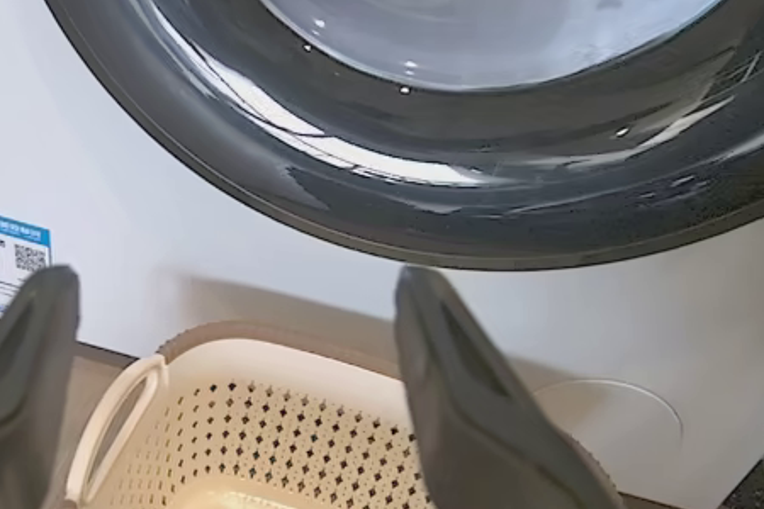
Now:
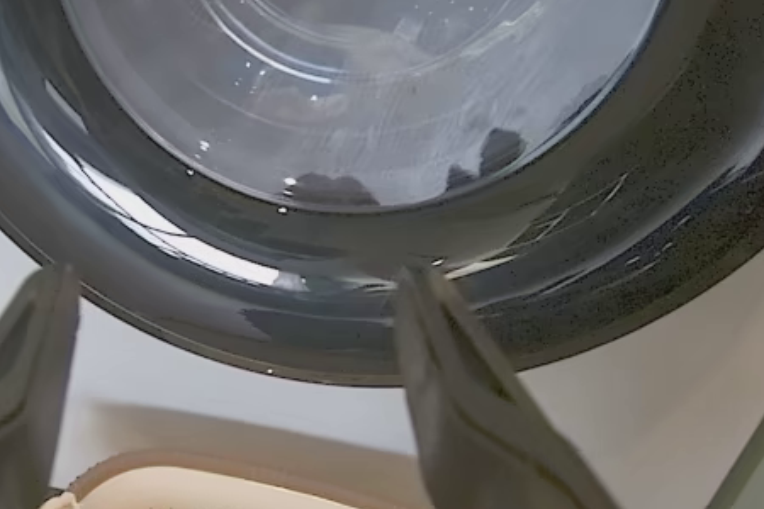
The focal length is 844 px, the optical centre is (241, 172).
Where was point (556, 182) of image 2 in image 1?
[679, 77]
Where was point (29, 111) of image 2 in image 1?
out of view
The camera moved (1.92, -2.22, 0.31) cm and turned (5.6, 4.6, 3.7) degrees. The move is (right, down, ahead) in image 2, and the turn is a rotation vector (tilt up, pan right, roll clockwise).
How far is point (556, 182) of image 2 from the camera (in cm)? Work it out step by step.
In image 1: (679, 77)
Lens distortion: small
With the camera's turn undone = (679, 77) rotated by (-5.6, -4.6, -3.7) degrees = (589, 137)
Shift in y = 137 - 182 = -45 px
Pixels from centre = 137 - 172 = -35 px
Depth = (focal length × move down - pixels from centre × move ahead) / shift = (844 × (-2.22) - (-35) × 0.31) / (-45) = (-1873.68 - (-10.85)) / (-45) = -1862.83 / (-45) = 41.4 cm
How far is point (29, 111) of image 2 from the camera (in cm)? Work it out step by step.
In image 1: out of view, so can't triangulate
Depth ≈ 44.6 cm
